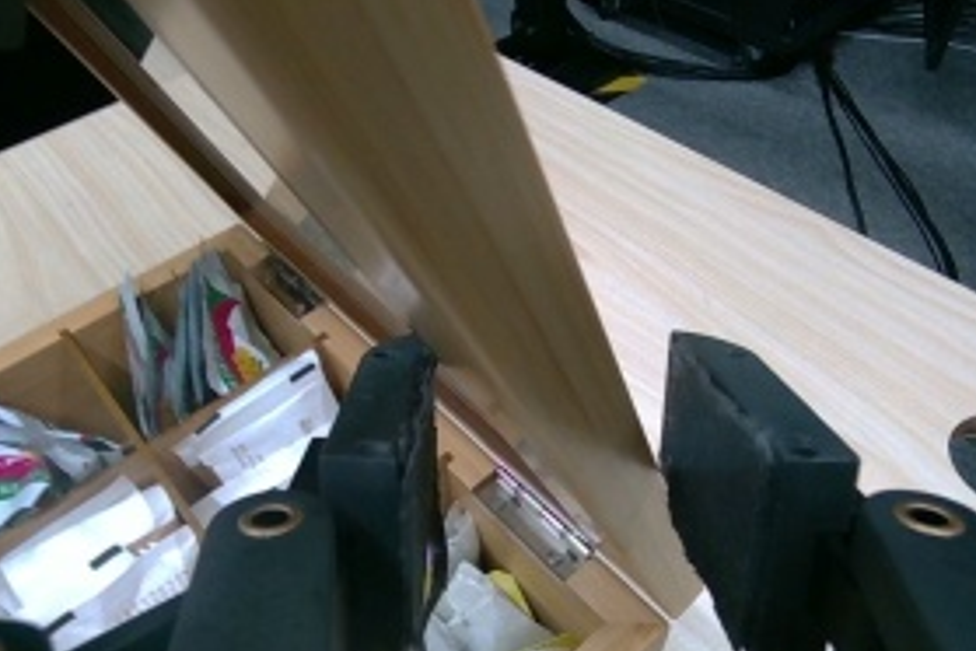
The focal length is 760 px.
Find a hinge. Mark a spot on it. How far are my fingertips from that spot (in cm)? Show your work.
Where the fingertips would meet: pixel (544, 386), depth ≈ 11.2 cm
Hinge: pixel (554, 540), depth ≈ 21.7 cm
Forward = object depth - fingertip depth = 21.7 - 11.2 = 10.5 cm
Right of the fingertips ≈ 1.1 cm
Down from the fingertips ≈ 5.0 cm
Distance = sqrt(forward^2 + right^2 + down^2) = sqrt(10.5^2 + 1.1^2 + 5.0^2) = 11.7 cm
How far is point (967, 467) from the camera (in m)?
0.310
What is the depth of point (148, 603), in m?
0.224
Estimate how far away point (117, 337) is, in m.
0.288
